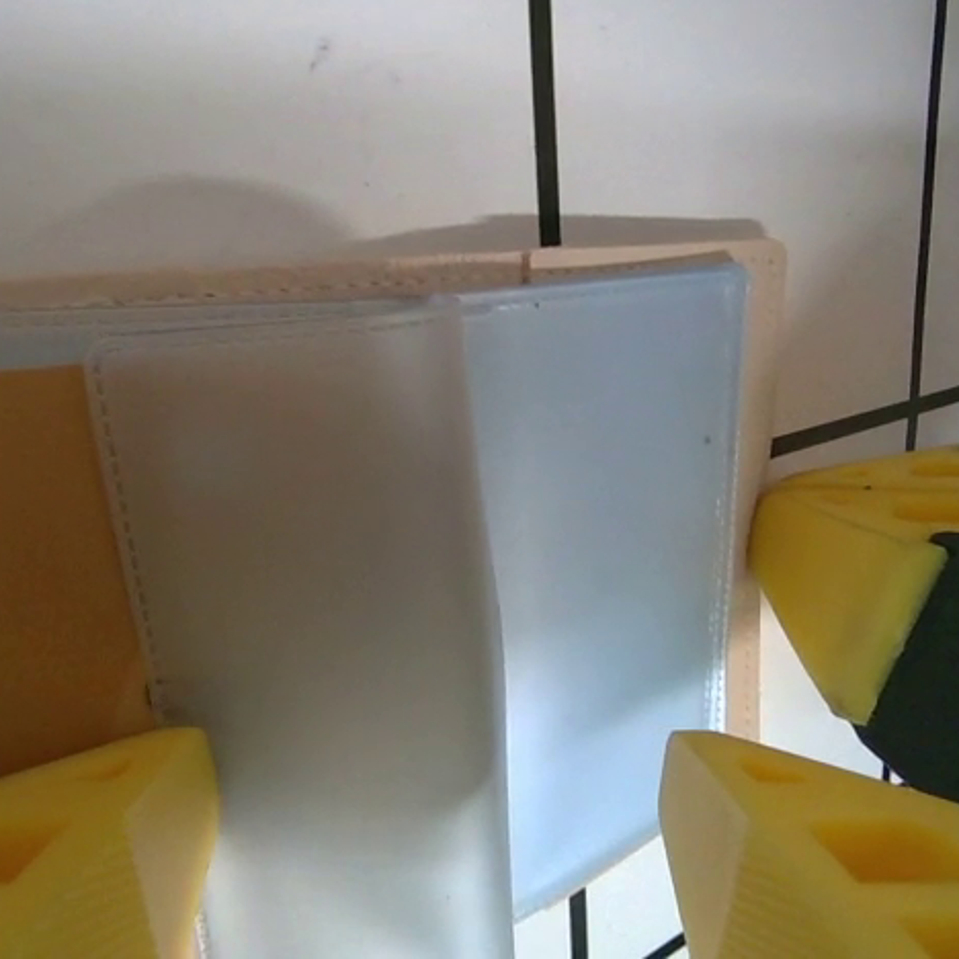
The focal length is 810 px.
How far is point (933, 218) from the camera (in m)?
0.166
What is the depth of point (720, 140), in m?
0.130
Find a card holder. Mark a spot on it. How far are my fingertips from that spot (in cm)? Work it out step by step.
Where the fingertips would meet: at (436, 767), depth: about 9.4 cm
Card holder: at (294, 468), depth: about 8.9 cm
Forward = object depth - fingertip depth = 8.9 - 9.4 = -0.5 cm
Right of the fingertips: about -1.6 cm
Down from the fingertips: about -3.5 cm
Total distance = sqrt(forward^2 + right^2 + down^2) = sqrt((-0.5)^2 + (-1.6)^2 + (-3.5)^2) = 3.9 cm
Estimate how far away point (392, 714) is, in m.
0.100
